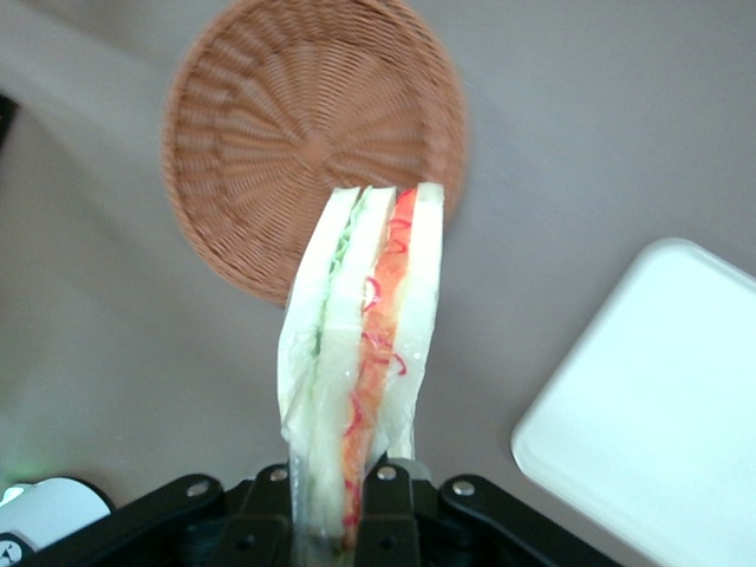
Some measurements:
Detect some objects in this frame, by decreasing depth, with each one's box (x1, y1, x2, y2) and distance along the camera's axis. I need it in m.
brown wicker basket: [163, 0, 467, 305]; 0.459 m
white tray: [513, 240, 756, 567]; 0.434 m

